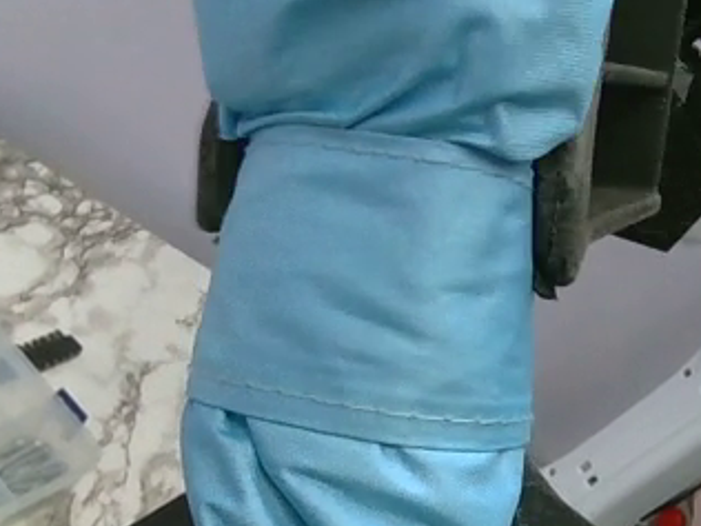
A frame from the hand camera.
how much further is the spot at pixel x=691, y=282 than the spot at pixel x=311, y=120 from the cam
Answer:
0.703 metres
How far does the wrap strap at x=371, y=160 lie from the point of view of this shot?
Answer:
0.097 metres
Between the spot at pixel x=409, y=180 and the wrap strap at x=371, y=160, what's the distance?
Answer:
0.005 metres
